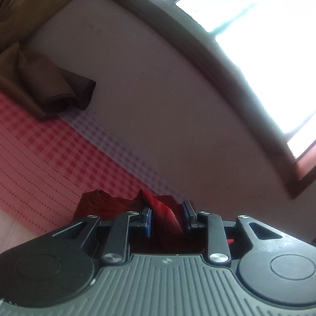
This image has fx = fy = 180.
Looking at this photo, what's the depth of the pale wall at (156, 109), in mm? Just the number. 511
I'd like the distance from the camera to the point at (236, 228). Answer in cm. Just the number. 8.3
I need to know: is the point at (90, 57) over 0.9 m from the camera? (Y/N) N
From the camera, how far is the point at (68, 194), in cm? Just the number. 28.9
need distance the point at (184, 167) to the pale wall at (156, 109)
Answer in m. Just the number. 0.204
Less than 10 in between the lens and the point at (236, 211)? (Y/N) N
